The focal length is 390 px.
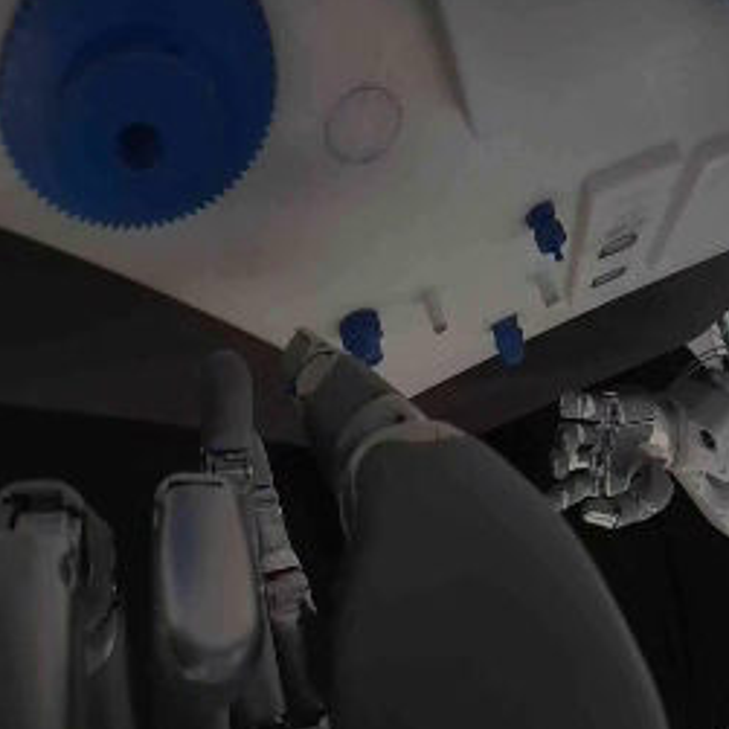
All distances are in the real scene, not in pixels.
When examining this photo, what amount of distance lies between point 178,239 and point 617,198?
18.3cm

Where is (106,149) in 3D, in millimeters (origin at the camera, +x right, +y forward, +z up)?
(-50, 67, 38)

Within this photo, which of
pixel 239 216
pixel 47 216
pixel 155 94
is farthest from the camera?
pixel 239 216

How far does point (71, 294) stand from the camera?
0.394 ft

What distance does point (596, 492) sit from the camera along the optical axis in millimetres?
329

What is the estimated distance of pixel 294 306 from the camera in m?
0.182

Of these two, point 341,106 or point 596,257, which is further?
point 596,257

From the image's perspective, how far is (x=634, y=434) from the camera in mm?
325

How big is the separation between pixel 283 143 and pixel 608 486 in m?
0.361

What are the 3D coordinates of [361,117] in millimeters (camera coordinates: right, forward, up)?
(-1, 110, 58)

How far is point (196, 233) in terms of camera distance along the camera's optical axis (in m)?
0.124

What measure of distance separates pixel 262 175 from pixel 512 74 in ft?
0.242

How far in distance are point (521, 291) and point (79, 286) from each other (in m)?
0.232

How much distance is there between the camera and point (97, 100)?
5.8cm

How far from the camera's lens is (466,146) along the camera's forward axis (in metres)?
0.131

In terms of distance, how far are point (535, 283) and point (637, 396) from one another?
0.190m

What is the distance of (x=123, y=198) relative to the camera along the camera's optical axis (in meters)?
0.078

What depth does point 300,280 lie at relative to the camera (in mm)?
167

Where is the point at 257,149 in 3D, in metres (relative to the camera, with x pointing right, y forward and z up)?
(-0.026, 0.092, 0.044)

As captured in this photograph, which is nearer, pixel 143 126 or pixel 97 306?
pixel 143 126

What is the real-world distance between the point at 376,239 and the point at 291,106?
0.067 meters

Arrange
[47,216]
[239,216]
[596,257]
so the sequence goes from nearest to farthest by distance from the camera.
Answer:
[47,216] → [239,216] → [596,257]

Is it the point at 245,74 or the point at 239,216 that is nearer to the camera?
the point at 245,74
